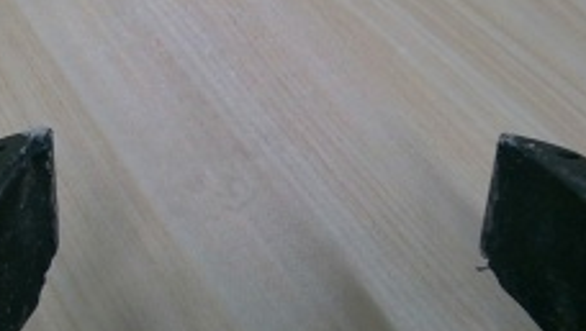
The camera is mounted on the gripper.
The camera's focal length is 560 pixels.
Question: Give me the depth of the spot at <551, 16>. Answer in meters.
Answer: 0.183 meters

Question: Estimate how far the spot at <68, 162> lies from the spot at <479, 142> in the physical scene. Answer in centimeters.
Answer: 10.7 centimeters

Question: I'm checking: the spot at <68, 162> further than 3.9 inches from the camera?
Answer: Yes

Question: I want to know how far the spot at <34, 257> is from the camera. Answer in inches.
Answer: 3.2 inches

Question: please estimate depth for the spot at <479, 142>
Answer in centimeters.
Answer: 15.7 centimeters

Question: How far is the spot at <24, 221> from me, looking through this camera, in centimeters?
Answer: 7.7 centimeters

